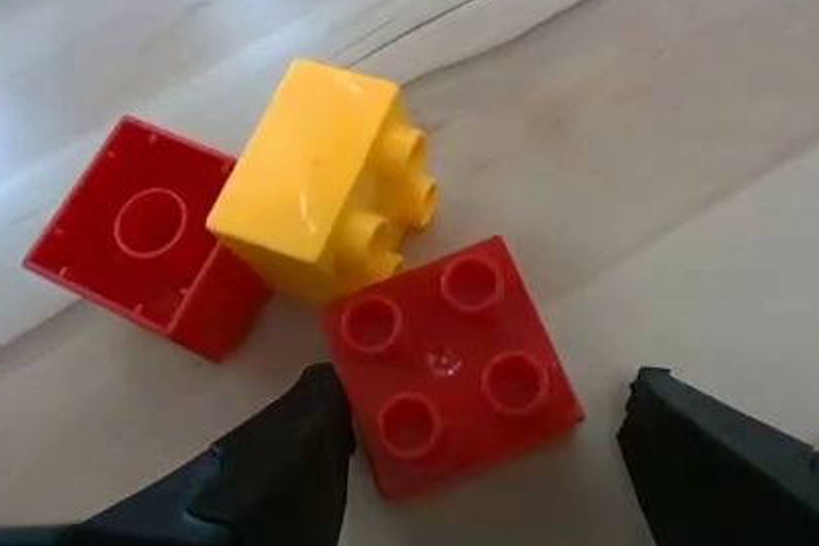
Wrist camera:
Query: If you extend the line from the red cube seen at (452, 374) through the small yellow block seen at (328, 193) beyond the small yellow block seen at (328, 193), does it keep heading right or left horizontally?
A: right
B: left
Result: B
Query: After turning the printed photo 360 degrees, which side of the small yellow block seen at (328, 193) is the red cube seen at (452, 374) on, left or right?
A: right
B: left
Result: A
